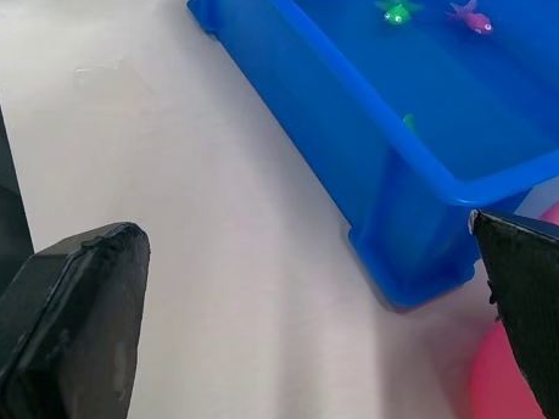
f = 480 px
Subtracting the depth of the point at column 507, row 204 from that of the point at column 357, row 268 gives 71 mm.
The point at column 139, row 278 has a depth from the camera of 90 mm.
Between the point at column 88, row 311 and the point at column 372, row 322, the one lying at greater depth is the point at column 372, row 322.
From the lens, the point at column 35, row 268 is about 68 mm away.
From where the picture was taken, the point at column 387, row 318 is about 223 mm away.
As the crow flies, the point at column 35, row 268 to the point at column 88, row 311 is 12 mm.
